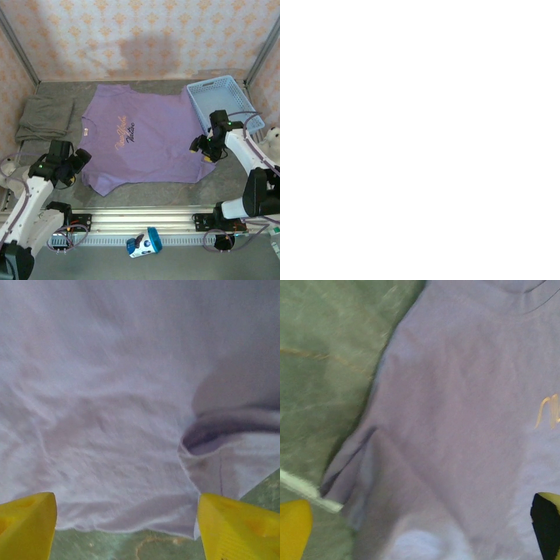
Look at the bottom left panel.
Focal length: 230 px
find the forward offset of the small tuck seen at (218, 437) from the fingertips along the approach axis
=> Around 62 mm forward.
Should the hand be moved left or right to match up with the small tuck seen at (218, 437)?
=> Right!
